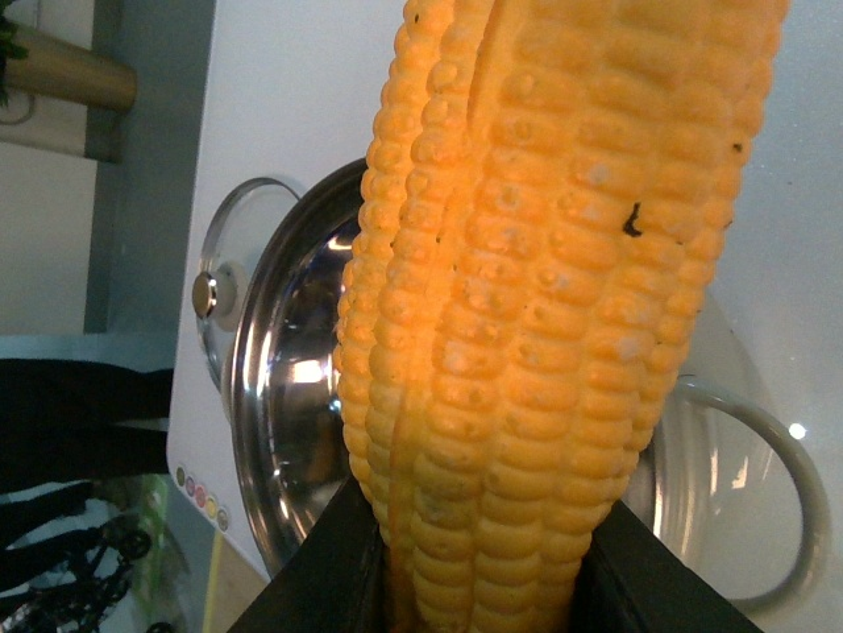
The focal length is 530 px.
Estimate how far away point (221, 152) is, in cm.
58.7
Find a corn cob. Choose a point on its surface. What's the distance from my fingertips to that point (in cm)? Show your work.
Where the fingertips would meet: pixel (463, 440), depth ≈ 10.0 cm
Corn cob: pixel (553, 330), depth ≈ 6.2 cm
Ahead = object depth − fingertip depth = 6.2 − 10.0 = -3.8 cm
Right of the fingertips ≈ 0.8 cm
Down from the fingertips ≈ -2.2 cm
Straight-line distance = √(ahead² + right² + down²) = √((-3.8)² + 0.8² + (-2.2)²) = 4.5 cm
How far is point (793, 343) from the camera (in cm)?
24.3
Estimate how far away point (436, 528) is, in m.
0.067
